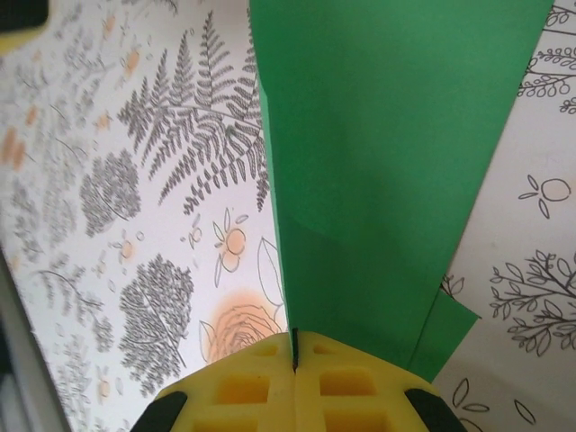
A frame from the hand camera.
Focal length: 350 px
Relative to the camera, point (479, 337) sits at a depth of 3.5 inches.
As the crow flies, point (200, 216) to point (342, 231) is 2.9 inches.
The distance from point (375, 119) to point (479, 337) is 2.7 inches.
